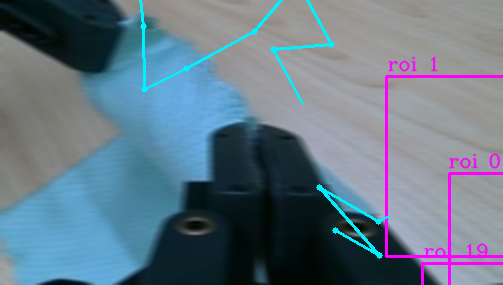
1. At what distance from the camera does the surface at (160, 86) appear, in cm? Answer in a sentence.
The image puts the surface at (160, 86) at a depth of 14.0 centimeters.
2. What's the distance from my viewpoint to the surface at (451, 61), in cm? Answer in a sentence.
The surface at (451, 61) sits 23.4 centimeters from the camera.
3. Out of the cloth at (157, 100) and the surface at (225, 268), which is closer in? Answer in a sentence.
In the depth comparison of the cloth at (157, 100) and the surface at (225, 268), the closer one is the surface at (225, 268).
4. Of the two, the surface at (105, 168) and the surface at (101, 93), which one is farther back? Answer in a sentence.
From the camera's viewpoint, the farther of the surface at (105, 168) and the surface at (101, 93) is the surface at (105, 168).
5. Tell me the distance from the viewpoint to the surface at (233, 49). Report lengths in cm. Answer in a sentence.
The image puts the surface at (233, 49) at a depth of 25.8 centimeters.
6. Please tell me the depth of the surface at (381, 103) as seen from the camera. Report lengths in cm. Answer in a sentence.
The camera's distance to the surface at (381, 103) comes out to 22.0 centimeters.
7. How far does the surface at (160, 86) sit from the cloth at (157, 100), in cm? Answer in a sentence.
In the real scene, the cloth at (157, 100) and the surface at (160, 86) are separated by 0.6 centimeters, point to point.
